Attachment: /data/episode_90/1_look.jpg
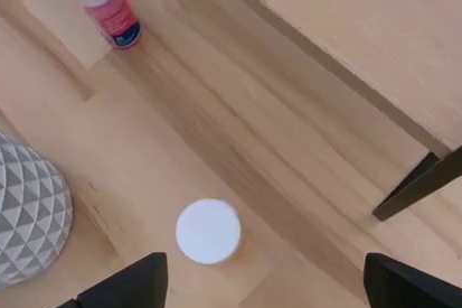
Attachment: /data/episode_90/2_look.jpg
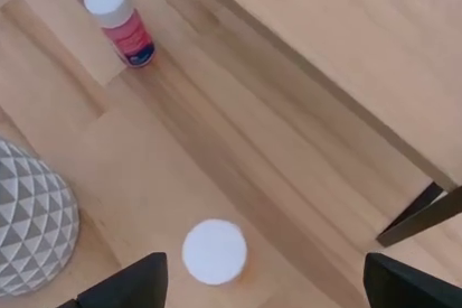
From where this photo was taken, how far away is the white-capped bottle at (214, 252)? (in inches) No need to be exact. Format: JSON {"value_in": 10}
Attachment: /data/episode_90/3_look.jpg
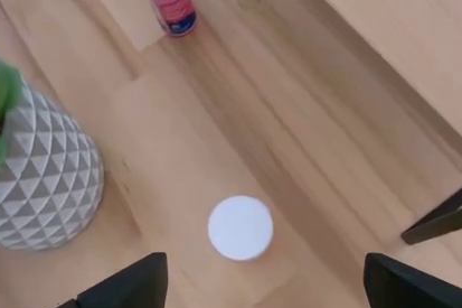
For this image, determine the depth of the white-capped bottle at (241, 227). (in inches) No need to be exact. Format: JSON {"value_in": 10}
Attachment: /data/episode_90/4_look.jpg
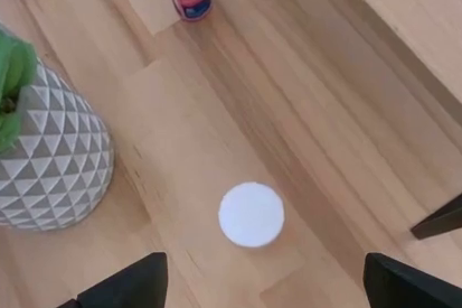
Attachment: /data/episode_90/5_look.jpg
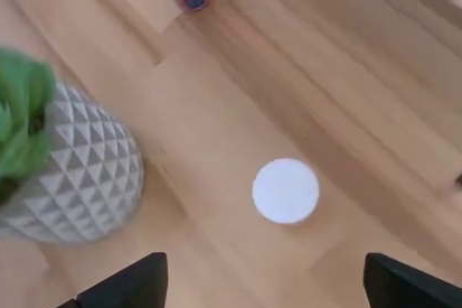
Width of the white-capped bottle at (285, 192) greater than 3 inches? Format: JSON {"value": false}
